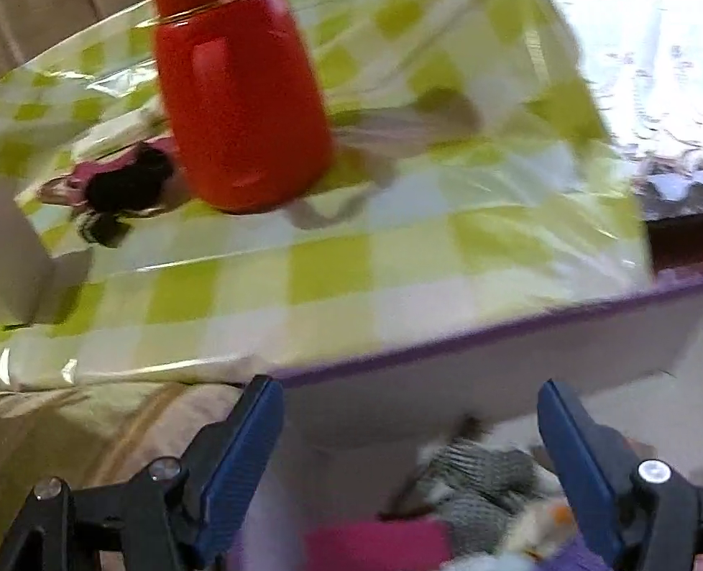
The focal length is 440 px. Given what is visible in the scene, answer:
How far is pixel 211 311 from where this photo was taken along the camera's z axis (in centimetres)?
29.1

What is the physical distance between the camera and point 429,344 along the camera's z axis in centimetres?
22.9

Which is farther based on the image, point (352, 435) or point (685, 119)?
point (685, 119)

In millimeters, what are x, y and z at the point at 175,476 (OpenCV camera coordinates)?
(-35, 37, 76)

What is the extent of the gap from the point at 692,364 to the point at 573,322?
13.4 centimetres

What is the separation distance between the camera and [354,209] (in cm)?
32.7

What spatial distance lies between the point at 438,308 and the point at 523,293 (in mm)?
51

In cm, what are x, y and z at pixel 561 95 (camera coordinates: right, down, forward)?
(16.6, -15.4, 30.6)

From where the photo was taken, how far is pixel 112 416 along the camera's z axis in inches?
8.10

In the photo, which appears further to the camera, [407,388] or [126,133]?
[126,133]

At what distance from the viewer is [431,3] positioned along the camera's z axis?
15.20 inches

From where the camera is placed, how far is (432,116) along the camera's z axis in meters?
0.399

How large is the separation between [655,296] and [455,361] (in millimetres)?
125

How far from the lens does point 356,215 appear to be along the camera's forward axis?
0.322 meters

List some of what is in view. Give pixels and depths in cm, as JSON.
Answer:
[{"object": "magenta cloth", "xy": [377, 544], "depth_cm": 20.1}]

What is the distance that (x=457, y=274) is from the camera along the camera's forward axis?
265 millimetres

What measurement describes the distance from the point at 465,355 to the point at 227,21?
0.261 metres

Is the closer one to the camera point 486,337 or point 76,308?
point 486,337
